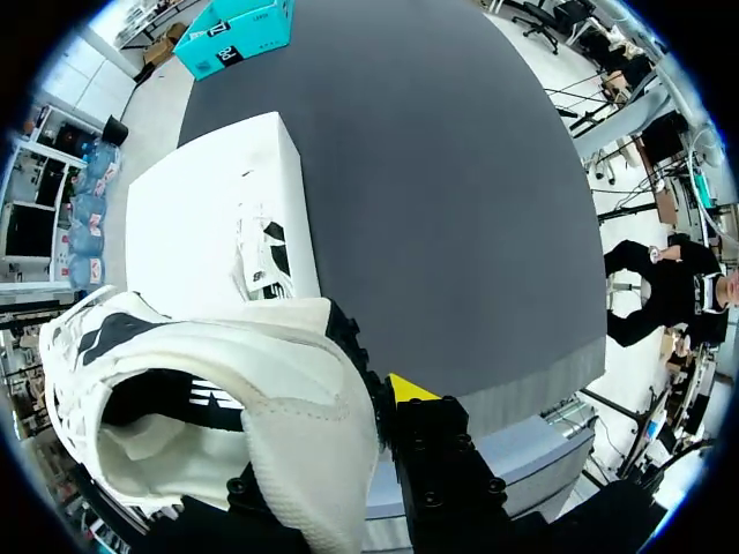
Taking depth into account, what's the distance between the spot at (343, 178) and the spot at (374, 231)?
10.8 cm

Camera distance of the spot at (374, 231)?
39.0 cm

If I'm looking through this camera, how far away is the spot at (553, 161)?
39.0 cm

